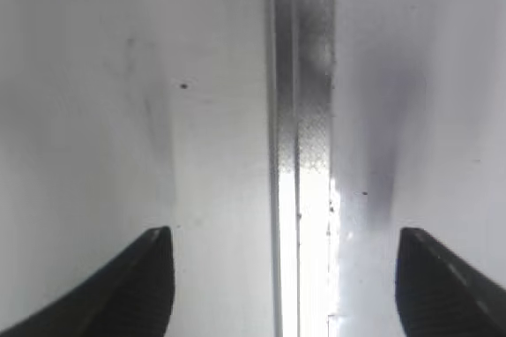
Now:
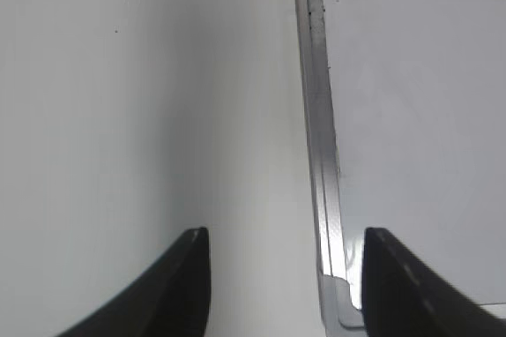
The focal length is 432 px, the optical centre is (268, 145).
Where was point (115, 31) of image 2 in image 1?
out of view
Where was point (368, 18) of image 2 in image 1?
[432, 212]
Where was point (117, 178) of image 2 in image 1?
out of view
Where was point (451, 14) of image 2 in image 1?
out of view
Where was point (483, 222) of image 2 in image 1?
out of view
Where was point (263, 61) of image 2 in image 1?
[195, 276]
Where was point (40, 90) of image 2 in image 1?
out of view
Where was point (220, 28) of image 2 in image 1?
[97, 208]
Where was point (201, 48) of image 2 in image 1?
[55, 245]
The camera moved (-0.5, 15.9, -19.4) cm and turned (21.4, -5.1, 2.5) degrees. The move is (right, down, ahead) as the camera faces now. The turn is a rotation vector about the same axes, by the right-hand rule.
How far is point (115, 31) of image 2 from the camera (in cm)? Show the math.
In image 1: out of view, so can't triangulate
Depth by eye ≈ 32.5 cm
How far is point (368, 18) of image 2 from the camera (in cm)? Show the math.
In image 1: (432, 212)
Lens distortion: small
With the camera's turn undone = (432, 212) rotated by (-21.4, 5.1, -2.5) degrees = (513, 394)
Shift in y = 394 - 18 = 376 px
Pixels from centre = 394 - 145 = 249 px
Depth = (focal length * move down - pixels from centre * move ahead) / shift = (432 * 15.9 - 249 * (-19.4)) / 376 = (6868.8 - (-4830.6)) / 376 = 11699.4 / 376 = 31.1 cm
